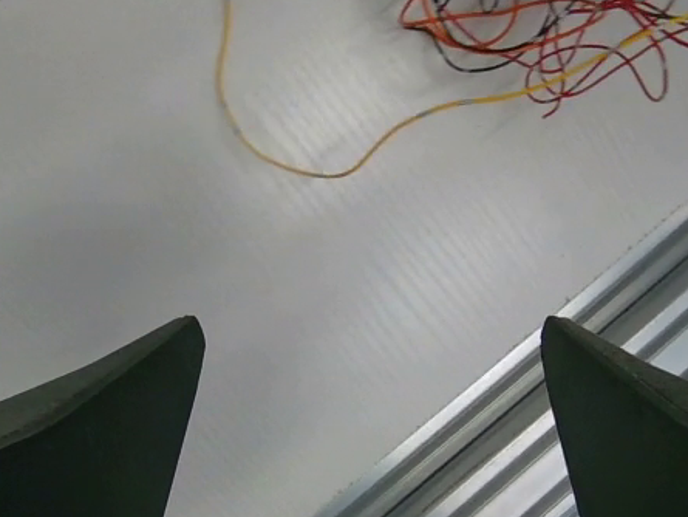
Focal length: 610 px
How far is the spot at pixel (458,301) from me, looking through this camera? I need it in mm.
Approx. 300 millimeters
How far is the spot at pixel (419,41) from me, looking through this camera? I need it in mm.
Approx. 280 millimeters
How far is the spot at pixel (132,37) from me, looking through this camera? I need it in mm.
Approx. 256 millimeters
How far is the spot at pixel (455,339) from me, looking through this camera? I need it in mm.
Approx. 302 millimeters
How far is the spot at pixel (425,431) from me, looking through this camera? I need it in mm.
Approx. 305 millimeters
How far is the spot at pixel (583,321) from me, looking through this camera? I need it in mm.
Approx. 316 millimeters
